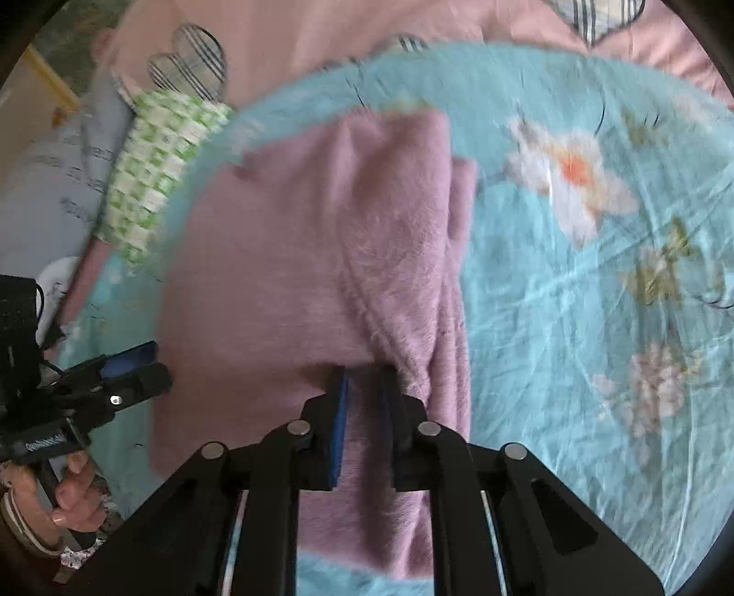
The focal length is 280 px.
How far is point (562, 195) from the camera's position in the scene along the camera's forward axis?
6.22 inches

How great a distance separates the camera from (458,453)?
0.221 feet

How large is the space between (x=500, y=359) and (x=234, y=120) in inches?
19.64

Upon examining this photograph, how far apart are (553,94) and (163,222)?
1.872ft

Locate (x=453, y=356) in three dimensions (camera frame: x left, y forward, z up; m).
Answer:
(-0.039, 0.119, -0.024)

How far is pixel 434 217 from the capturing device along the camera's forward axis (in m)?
0.13

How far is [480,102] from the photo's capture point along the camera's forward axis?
0.631 ft

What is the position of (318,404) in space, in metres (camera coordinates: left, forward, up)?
(0.017, 0.095, -0.036)

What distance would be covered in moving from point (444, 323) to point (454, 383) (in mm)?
27

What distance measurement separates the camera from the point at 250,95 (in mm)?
353

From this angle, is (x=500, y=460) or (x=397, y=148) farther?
(x=397, y=148)

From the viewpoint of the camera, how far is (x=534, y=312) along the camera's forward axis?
0.480 feet

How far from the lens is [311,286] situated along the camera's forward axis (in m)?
0.14

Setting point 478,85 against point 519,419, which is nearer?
point 519,419

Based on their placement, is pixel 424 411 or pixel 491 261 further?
pixel 491 261

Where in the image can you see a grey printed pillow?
[55,183]

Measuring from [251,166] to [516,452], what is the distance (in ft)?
0.95

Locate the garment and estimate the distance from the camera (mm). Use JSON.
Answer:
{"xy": [321, 256], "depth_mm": 143}

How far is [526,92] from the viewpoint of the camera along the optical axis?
0.18 meters
